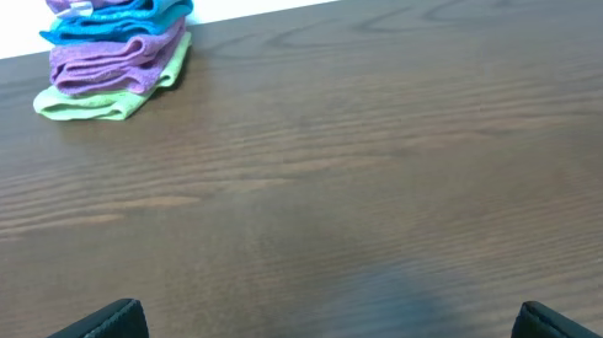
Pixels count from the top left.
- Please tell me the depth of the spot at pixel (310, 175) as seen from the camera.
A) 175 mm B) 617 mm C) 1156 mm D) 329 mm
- D)
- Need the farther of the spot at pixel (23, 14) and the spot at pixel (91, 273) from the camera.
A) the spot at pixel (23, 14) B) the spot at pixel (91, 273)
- A)
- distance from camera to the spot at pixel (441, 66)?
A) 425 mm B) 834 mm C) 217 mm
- A)
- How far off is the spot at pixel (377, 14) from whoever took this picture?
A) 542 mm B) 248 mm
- A)
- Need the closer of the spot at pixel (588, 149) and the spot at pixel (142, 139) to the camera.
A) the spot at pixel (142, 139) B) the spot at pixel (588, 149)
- B)
